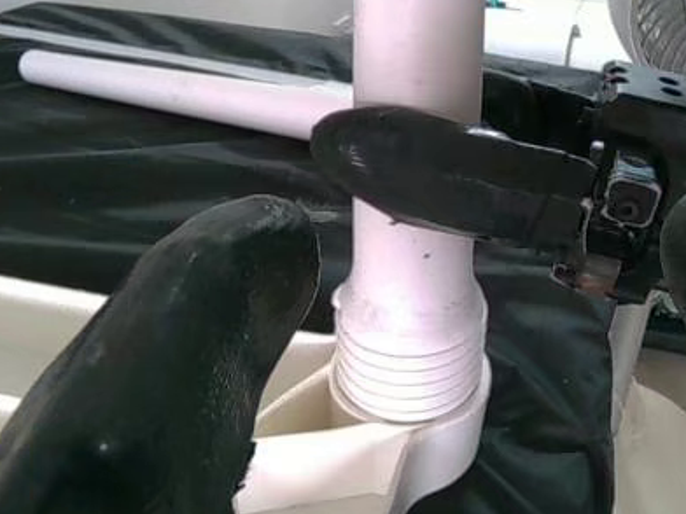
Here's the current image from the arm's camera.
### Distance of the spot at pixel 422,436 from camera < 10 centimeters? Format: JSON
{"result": false}

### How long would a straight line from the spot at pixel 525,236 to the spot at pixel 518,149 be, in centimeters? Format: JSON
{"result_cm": 2.1}

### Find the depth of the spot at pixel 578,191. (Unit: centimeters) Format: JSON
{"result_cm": 15.7}

